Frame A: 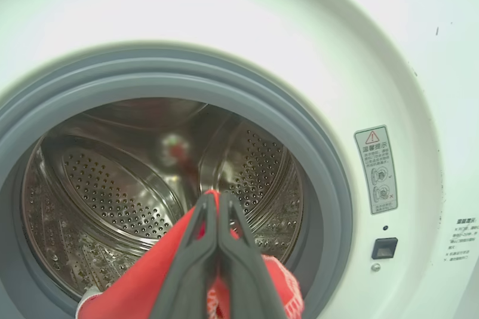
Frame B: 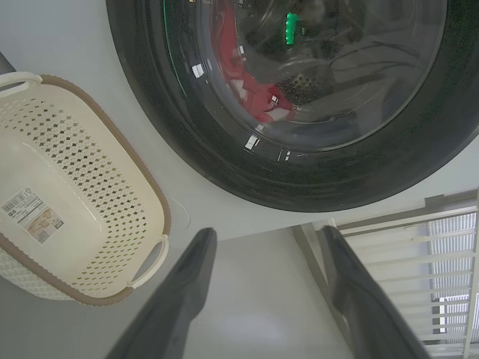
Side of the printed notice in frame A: right.
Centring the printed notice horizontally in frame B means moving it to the right.
